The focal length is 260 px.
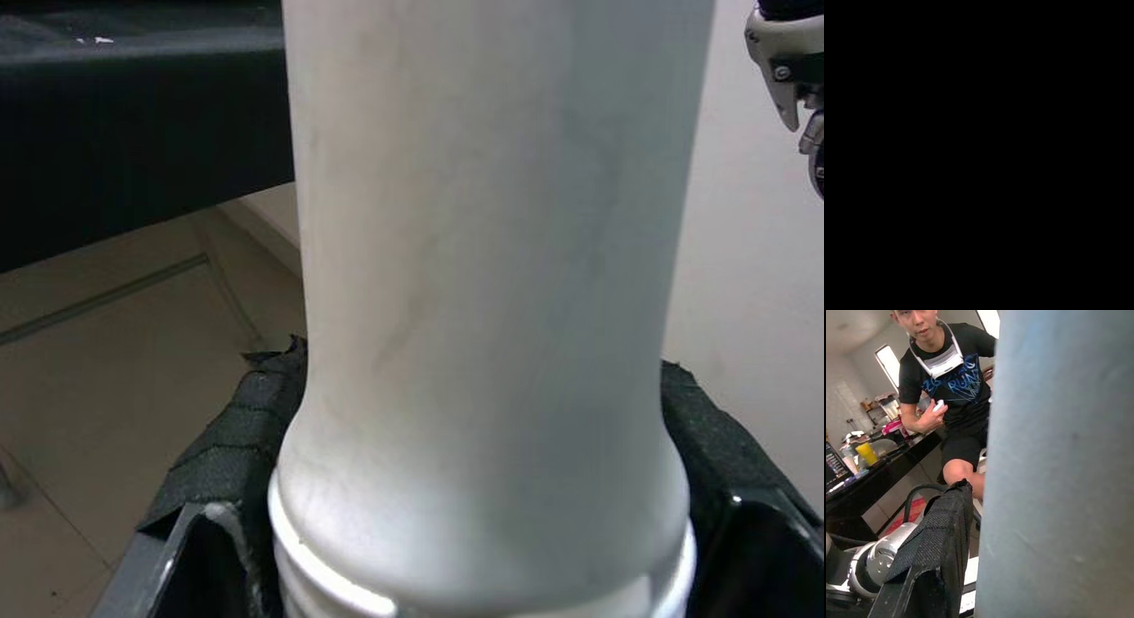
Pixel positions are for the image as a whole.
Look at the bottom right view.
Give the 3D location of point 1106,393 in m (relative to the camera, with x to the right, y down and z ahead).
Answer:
(0.017, -0.009, 0.033)

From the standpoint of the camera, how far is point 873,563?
0.30 metres

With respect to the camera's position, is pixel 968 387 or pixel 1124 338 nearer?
pixel 1124 338

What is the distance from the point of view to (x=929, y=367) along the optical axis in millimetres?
1124

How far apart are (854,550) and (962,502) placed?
312 mm

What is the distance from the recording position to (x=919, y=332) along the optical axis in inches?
39.09

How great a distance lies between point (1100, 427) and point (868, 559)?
1.085ft

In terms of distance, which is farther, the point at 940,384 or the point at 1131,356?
the point at 940,384

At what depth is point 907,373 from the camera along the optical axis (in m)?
1.17

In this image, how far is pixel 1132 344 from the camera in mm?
31

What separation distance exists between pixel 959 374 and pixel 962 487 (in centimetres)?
113.8

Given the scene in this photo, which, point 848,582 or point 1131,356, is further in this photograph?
point 848,582

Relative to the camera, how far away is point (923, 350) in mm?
1092

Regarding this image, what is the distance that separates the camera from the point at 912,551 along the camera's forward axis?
6.8 centimetres

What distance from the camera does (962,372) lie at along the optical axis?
115.2 cm

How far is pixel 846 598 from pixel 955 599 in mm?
321

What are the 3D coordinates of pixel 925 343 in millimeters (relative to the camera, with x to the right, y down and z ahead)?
(-221, -491, 1052)
